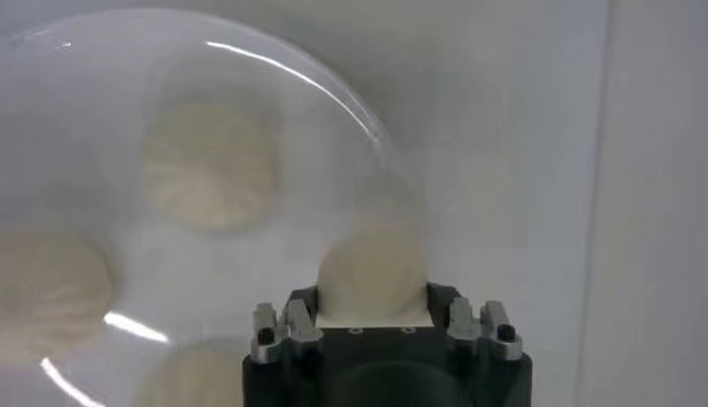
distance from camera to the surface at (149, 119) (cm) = 23
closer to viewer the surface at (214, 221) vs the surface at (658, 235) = surface at (214, 221)
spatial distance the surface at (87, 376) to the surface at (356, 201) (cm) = 21
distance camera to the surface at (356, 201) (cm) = 27
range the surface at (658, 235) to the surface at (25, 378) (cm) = 50
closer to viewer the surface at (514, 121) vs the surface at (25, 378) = surface at (25, 378)
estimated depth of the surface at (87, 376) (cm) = 23
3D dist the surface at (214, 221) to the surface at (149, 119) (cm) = 7
